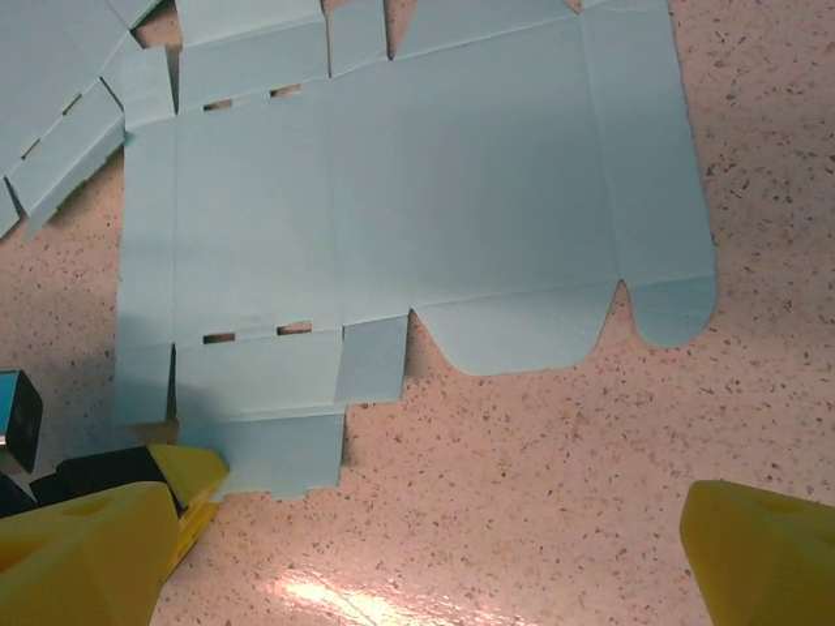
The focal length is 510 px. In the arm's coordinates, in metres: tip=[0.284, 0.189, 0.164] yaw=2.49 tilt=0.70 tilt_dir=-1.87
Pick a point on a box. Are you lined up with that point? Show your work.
Box: pixel (392, 197)
Spot straight below the gripper: (518, 453)
Offset right in the picture ≈ -0.061 m
Offset up in the picture ≈ 0.133 m
Picture right, in the arm's axes = (cos(yaw), sin(yaw)) = (cos(2.49), sin(2.49)) = (-0.795, 0.606)
Picture up, in the arm's axes = (-sin(yaw), cos(yaw)) = (-0.606, -0.795)
Move = offset right * picture right + offset up * picture up = -0.061 * (-0.795, 0.606) + 0.133 * (-0.606, -0.795) = (-0.032, -0.143) m
Target = tip + move = (0.284, 0.189) + (-0.032, -0.143) = (0.252, 0.046) m
Length of the move = sqrt((-0.032)^2 + (-0.143)^2) = 0.147 m
Lined up (within 0.02 m)? 0.147 >= 0.02, so no
